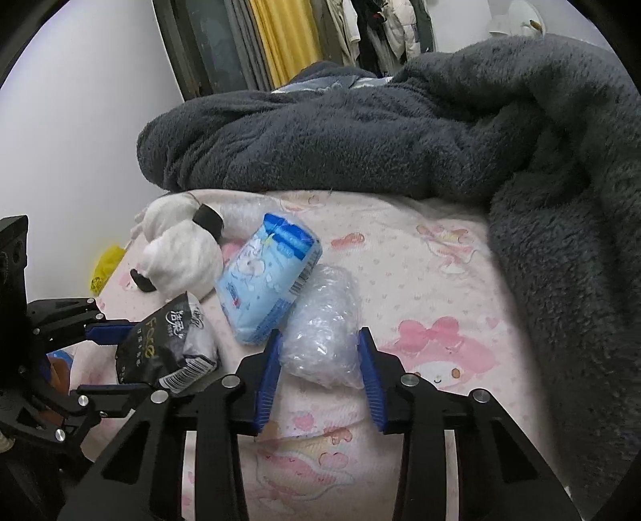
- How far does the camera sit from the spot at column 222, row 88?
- ~1.757 metres
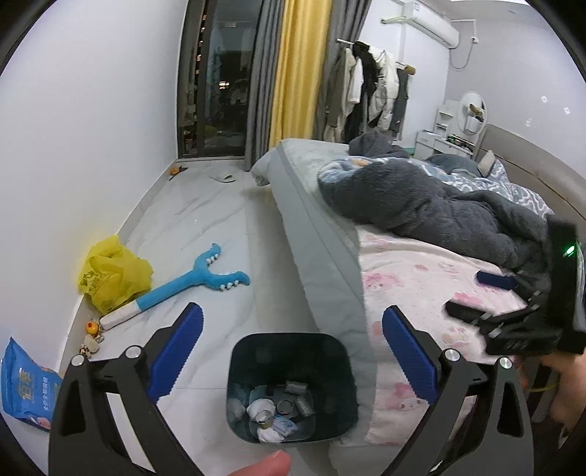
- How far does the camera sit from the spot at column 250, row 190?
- ~1.613 metres
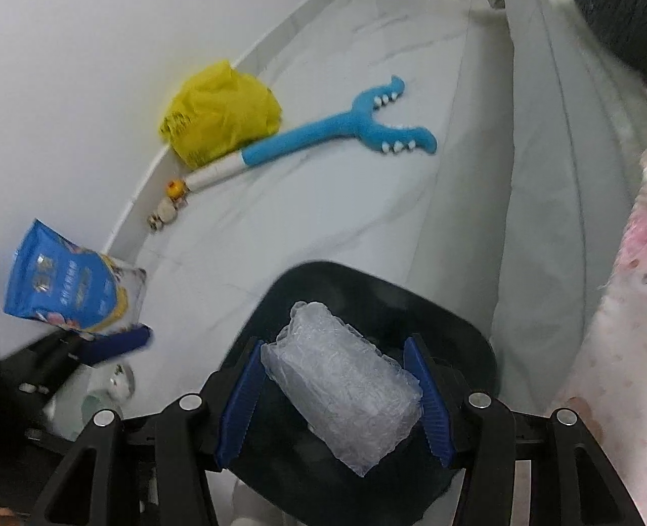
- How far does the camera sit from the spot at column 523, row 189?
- ~0.283 metres
